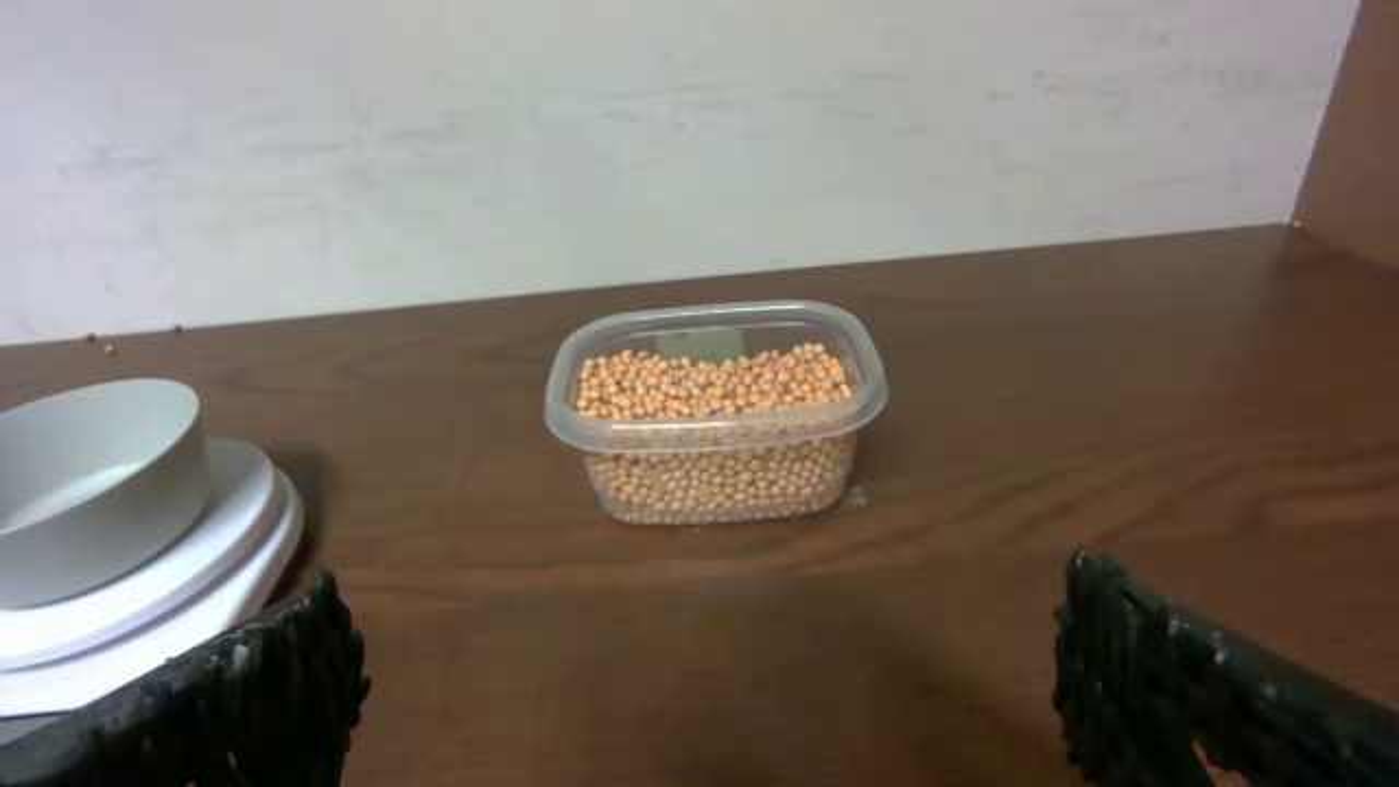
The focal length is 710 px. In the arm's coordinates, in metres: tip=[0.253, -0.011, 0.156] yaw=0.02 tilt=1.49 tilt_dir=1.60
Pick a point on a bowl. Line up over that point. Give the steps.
Bowl: pixel (103, 457)
Going straight down, the gripper lands: below the image
Offset right in the image: about -0.307 m
Offset up in the image: about 0.220 m
Image right, in the arm's axes = (cos(yaw), sin(yaw)) = (cos(0.02), sin(0.02)) = (1.000, 0.020)
Image up, in the arm's axes = (-sin(yaw), cos(yaw)) = (-0.020, 1.000)
Move = offset right * image right + offset up * image up = -0.307 * (1.000, 0.020) + 0.220 * (-0.020, 1.000) = (-0.311, 0.214) m
New position = tip + move = (0.253, -0.011) + (-0.311, 0.214) = (-0.058, 0.203) m
Length of the move = sqrt((-0.311)^2 + 0.214^2) = 0.378 m
Lined up before the move (within 0.02 m)? 0.378 >= 0.02, so no
